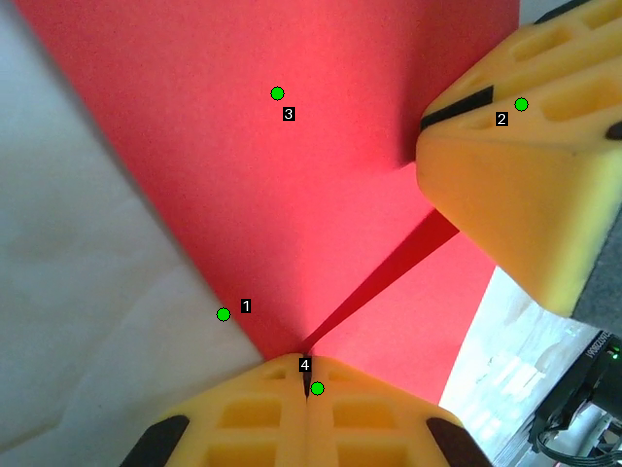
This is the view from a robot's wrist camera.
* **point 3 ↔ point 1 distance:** 1.7 inches
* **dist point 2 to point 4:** 2.5 inches
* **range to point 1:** 2.9 inches
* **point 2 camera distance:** 2.7 inches
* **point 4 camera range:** 2.9 inches
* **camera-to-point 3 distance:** 2.5 inches
